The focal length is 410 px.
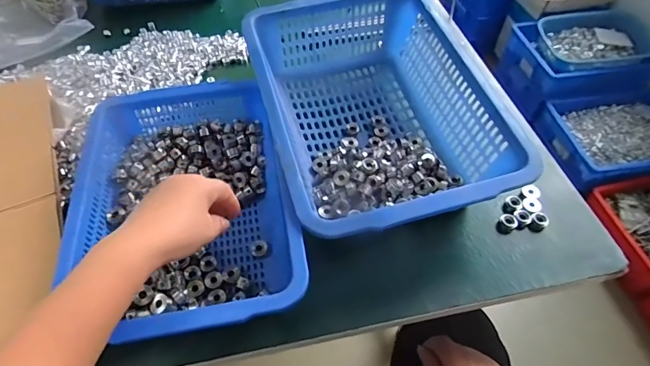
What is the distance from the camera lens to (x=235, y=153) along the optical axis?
1.727ft

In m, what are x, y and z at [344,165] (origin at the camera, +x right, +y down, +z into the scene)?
(0.024, -0.024, 0.524)

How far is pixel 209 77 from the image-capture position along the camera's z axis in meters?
0.663

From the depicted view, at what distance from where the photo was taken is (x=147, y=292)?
411mm

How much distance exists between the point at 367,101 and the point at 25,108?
0.490 meters

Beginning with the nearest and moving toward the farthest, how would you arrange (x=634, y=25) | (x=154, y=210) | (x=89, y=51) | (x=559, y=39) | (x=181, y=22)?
(x=154, y=210)
(x=89, y=51)
(x=181, y=22)
(x=634, y=25)
(x=559, y=39)

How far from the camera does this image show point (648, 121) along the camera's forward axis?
1351mm

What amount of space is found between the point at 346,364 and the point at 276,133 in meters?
0.836

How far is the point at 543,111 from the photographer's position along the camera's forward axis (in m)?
1.432

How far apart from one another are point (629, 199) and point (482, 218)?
41.29 inches

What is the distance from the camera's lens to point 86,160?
450mm

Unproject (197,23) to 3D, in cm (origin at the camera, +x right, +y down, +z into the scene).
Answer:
(-25.4, -31.8, 78.4)

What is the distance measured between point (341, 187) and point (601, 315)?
1127mm

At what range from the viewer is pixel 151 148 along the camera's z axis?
50.4 cm

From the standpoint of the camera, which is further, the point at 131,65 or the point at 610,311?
the point at 610,311

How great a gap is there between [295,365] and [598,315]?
0.876 meters

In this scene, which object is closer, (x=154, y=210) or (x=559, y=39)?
(x=154, y=210)

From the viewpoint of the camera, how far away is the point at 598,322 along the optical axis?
48.98 inches

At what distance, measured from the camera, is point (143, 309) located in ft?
1.320

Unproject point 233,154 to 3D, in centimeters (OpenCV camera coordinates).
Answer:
(-12.0, -3.7, 52.5)

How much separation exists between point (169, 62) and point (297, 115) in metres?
0.255

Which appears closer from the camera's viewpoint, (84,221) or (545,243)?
(84,221)

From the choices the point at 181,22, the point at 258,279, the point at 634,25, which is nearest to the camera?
the point at 258,279
